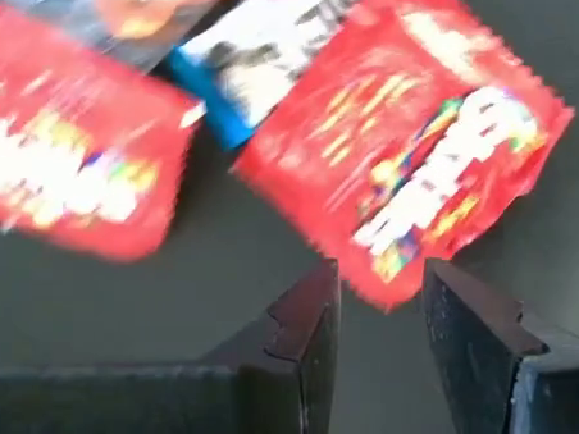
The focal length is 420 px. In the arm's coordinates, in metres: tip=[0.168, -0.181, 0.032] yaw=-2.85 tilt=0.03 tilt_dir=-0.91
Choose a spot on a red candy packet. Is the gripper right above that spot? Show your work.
Red candy packet: at (397, 151)
Going straight down, the gripper lands at: (382, 239)
Error right in the picture: about 0.003 m
Error up in the picture: about 0.028 m
Picture right, in the arm's axes = (cos(yaw), sin(yaw)) = (cos(-2.85), sin(-2.85)) = (-0.958, -0.287)
Picture up, in the arm's axes = (-sin(yaw), cos(yaw)) = (0.287, -0.958)
Move = error right * picture right + error up * picture up = 0.003 * (-0.958, -0.287) + 0.028 * (0.287, -0.958) = (0.005, -0.028) m
New position = tip + move = (0.168, -0.181) + (0.005, -0.028) = (0.173, -0.209) m
Distance to move = sqrt(0.005^2 + (-0.028)^2) = 0.028 m
Lined up (within 0.02 m)? 0.028 >= 0.02, so no
